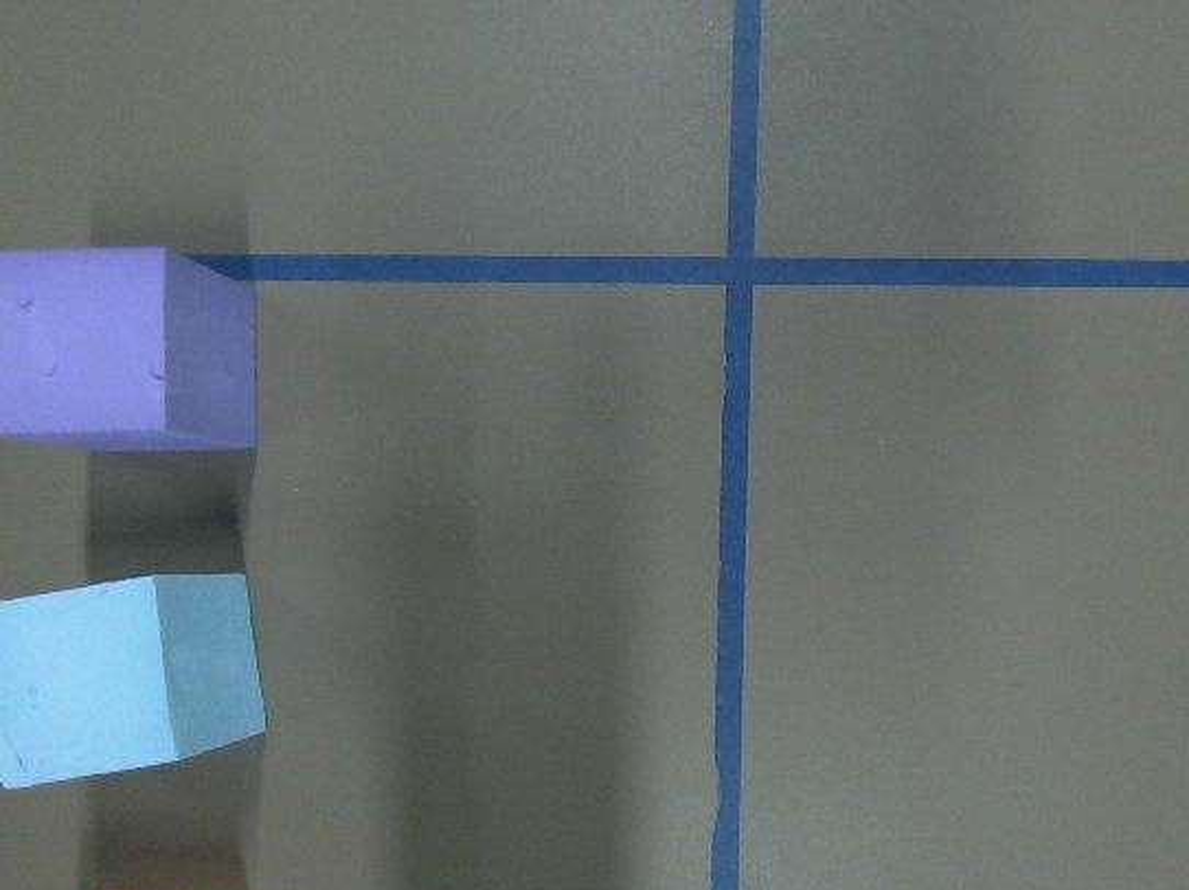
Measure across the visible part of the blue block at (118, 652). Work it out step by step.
True size ≈ 5.8 cm
Endpoints: (108, 585), (135, 767)
Size in the image = √((135 − 108)² + (767 − 585)²) = 184 px
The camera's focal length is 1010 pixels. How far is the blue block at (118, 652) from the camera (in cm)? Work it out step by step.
Depth = focal length × true size ÷ size in the image = 1010 × 5.8 ÷ 184 = 31.8 cm
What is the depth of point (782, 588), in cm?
37.7
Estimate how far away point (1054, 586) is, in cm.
37.3
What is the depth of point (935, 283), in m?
0.376
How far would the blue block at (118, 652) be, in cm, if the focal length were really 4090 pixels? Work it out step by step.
Depth = focal length × true size ÷ size in the image = 4090 × 5.8 ÷ 184 = 128.9 cm
